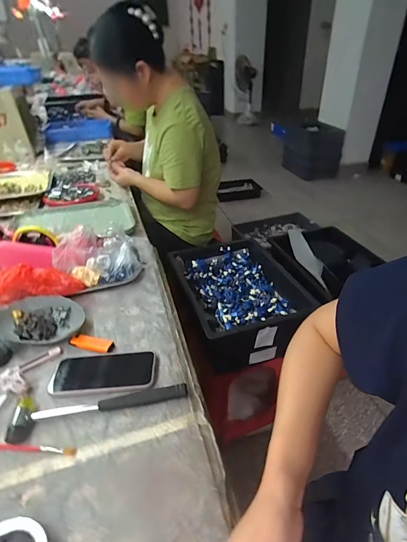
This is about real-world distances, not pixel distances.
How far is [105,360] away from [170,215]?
2.598 ft

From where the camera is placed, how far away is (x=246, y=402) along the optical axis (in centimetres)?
104.4

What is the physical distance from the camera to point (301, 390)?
1.070ft

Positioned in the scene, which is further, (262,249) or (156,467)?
(262,249)

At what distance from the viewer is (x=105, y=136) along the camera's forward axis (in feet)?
6.240

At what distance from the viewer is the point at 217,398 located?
1049mm

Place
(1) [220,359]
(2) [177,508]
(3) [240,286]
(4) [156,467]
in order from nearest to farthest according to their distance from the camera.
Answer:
(2) [177,508], (4) [156,467], (1) [220,359], (3) [240,286]

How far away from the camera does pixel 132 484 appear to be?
1.248 feet

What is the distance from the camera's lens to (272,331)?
78.2cm

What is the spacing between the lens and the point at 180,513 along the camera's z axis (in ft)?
1.142

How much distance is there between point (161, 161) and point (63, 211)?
356mm

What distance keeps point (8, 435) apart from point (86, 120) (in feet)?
6.840

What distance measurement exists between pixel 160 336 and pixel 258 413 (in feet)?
2.051

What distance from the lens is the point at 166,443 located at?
0.422m

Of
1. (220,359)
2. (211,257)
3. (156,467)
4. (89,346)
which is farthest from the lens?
(211,257)

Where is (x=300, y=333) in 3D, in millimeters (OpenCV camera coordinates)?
(114, 75, 366)

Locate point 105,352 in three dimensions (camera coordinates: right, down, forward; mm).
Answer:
(-168, 145, 566)

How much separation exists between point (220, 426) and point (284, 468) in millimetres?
838

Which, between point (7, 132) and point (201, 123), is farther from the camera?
point (7, 132)

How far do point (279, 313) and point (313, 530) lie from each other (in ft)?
1.855

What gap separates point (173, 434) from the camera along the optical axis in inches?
17.01

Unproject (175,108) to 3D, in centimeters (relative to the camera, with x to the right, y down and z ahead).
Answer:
(-8.1, -50.2, 111.4)

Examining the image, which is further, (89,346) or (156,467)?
(89,346)
